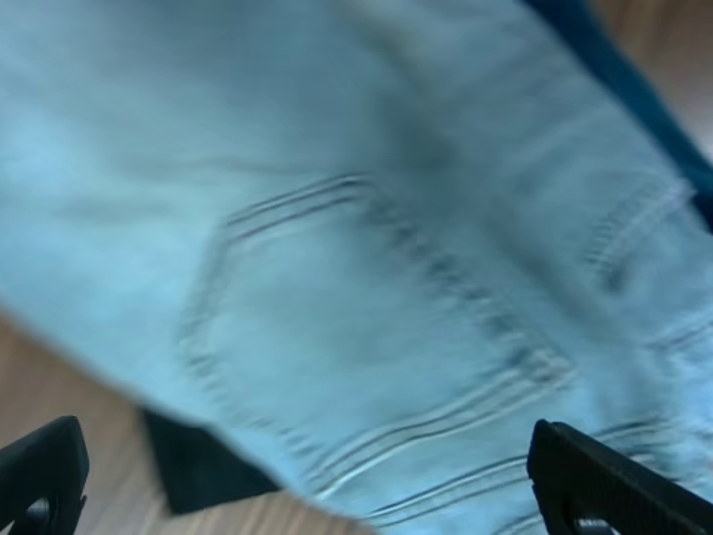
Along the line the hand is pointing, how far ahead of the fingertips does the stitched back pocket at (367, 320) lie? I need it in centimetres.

10.8 centimetres.

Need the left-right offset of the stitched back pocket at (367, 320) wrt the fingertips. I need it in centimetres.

Best guess: 2.1 centimetres to the right.

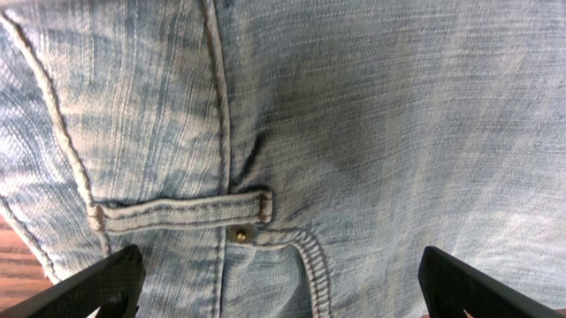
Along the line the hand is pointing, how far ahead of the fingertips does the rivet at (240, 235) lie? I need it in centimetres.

1.8 centimetres.

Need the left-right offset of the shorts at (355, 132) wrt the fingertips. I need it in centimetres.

Best guess: 2.8 centimetres to the right.

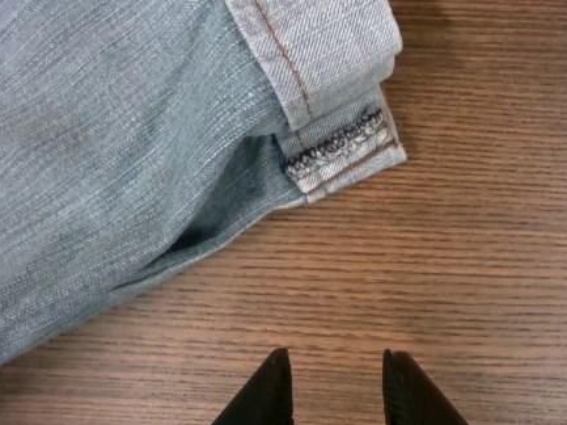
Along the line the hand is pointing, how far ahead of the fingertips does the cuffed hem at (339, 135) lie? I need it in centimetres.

5.1 centimetres.

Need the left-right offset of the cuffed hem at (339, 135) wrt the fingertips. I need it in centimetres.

Best guess: 0.2 centimetres to the left.

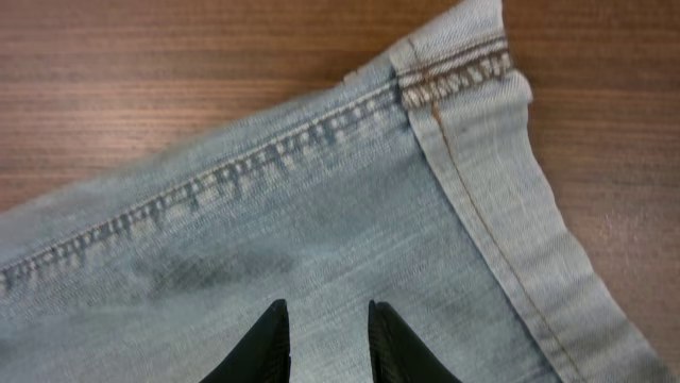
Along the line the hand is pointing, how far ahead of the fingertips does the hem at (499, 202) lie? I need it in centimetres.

5.6 centimetres.

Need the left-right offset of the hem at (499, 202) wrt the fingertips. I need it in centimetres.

Best guess: 6.7 centimetres to the right.

